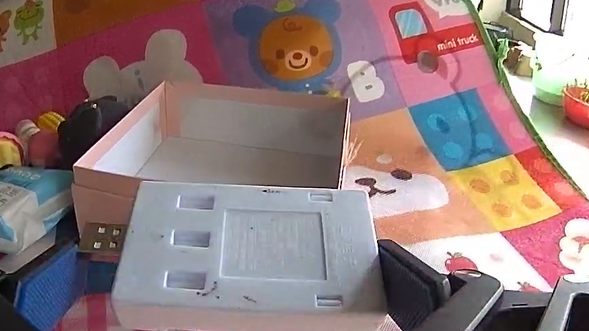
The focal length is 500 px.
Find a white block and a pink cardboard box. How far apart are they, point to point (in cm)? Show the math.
White block: at (242, 260), depth ≈ 12.2 cm
Pink cardboard box: at (190, 132), depth ≈ 54.1 cm
Gap in the image plane ≈ 5.1 cm
Depth gap = 54.1 - 12.2 = 41.9 cm
Total distance = sqrt(gap in the image plane^2 + depth gap^2) = sqrt(5.1^2 + 41.9^2) = 42.2 cm
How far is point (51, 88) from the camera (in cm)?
59.9
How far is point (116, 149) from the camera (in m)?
0.421
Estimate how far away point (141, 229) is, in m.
0.133
